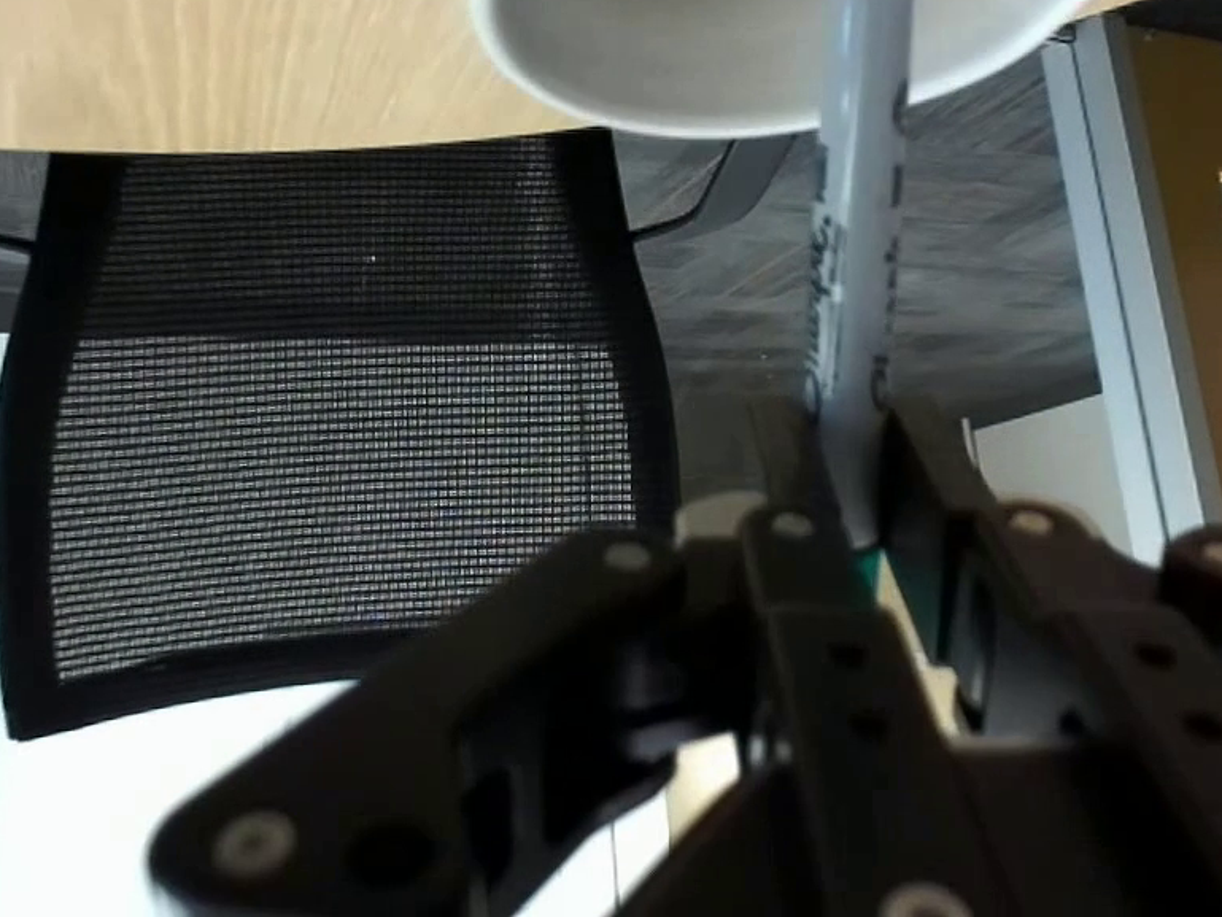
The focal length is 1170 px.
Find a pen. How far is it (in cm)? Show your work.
Pixel: (865, 154)
Opposite edges: (812, 220), (899, 225)
Apparent span = √((899 − 812)² + (225 − 220)²) = 87 px
Physical span ≈ 1.2 cm
Depth = focal length × physical span ÷ apparent span = 1170 × 1.2 ÷ 87 = 16.1 cm
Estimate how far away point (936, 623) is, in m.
0.146
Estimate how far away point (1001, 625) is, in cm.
12.3
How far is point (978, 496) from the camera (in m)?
0.138
